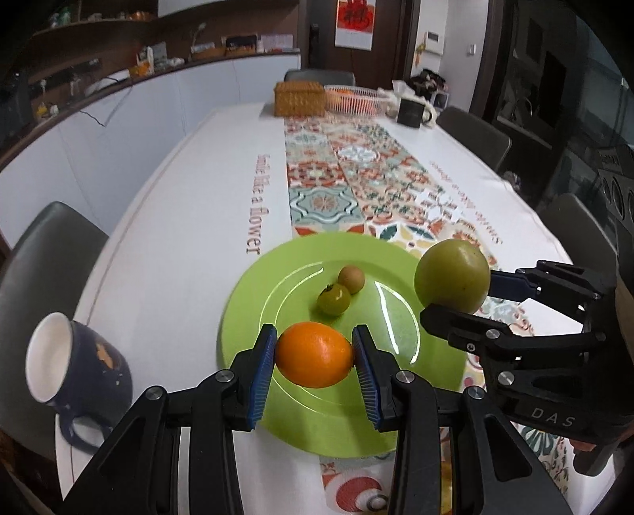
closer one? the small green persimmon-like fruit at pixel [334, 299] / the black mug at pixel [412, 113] The small green persimmon-like fruit
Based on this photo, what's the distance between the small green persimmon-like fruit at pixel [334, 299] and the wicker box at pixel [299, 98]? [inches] 26.6 inches
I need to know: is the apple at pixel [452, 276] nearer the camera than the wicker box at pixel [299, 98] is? Yes
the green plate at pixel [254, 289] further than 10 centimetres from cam Yes
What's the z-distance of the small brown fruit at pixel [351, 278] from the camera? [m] 0.224 metres
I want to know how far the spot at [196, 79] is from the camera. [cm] 118.2 centimetres
